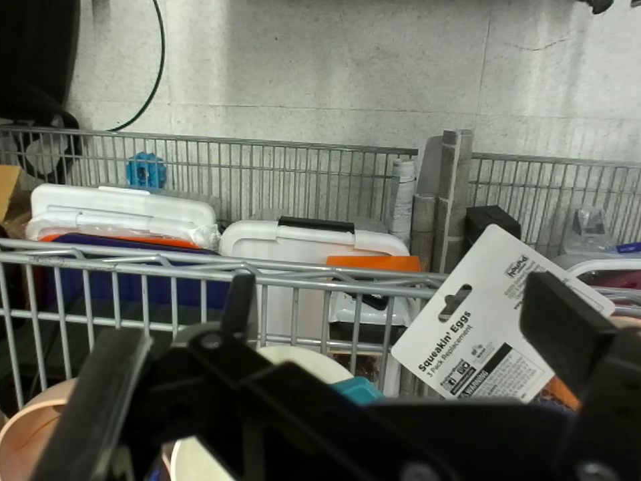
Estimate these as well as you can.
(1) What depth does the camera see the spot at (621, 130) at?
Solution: It's 93.5 cm away.
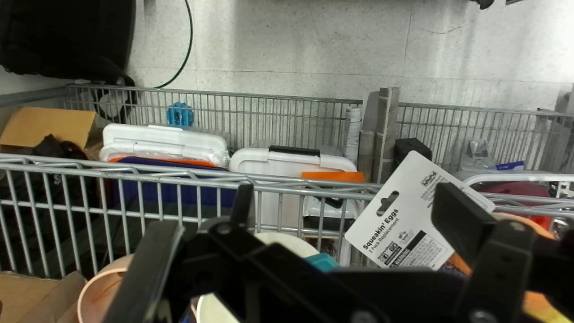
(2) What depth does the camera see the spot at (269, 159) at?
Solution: It's 72.8 cm away.
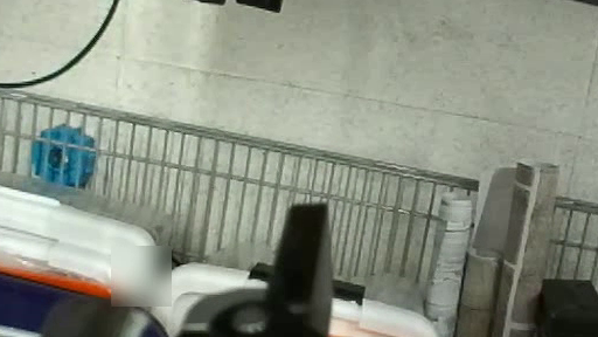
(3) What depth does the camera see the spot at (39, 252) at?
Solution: It's 86.9 cm away.
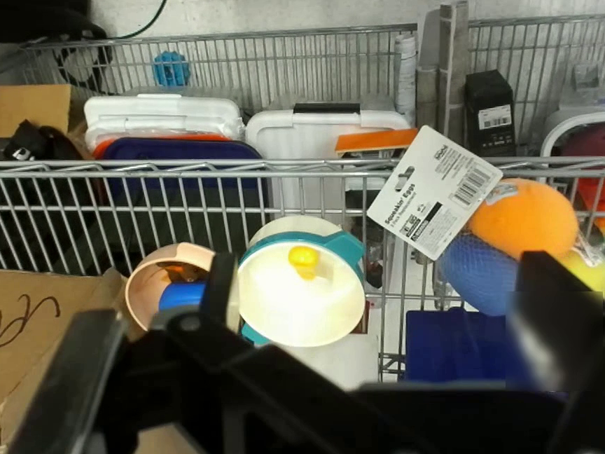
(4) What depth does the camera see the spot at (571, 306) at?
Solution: It's 13.4 cm away.
